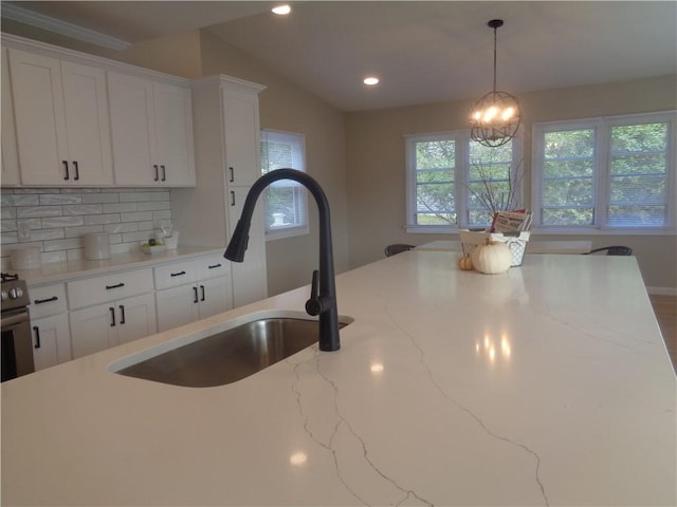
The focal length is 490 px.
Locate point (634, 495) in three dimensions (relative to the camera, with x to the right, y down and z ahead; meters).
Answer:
(0.37, 0.30, 0.62)

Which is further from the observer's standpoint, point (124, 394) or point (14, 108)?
point (14, 108)

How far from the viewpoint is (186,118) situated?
4031 mm

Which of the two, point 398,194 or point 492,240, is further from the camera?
point 398,194

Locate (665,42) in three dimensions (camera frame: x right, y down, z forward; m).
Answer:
(3.10, -2.00, 4.66)

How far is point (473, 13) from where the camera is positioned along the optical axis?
4156mm

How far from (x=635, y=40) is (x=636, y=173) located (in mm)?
1692

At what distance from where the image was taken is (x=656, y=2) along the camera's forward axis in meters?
3.90

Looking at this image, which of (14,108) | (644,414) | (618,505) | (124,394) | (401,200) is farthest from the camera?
(401,200)

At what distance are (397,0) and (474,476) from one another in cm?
412

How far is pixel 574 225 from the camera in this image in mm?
6055

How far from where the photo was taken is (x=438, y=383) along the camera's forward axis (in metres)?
0.99

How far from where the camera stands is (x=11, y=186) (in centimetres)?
284

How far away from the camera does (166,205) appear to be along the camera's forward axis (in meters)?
4.23

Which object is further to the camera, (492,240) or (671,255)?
(671,255)

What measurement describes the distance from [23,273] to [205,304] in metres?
1.25

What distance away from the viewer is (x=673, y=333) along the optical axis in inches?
173

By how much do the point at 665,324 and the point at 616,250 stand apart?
45.8 inches

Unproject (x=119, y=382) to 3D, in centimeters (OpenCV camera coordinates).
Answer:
(-47, 28, 105)

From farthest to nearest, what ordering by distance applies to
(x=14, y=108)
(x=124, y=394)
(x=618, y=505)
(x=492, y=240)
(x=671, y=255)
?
(x=671, y=255), (x=14, y=108), (x=492, y=240), (x=124, y=394), (x=618, y=505)

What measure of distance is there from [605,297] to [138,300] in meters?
2.70

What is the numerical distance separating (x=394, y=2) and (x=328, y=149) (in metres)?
2.84

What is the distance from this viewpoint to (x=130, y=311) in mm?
3170
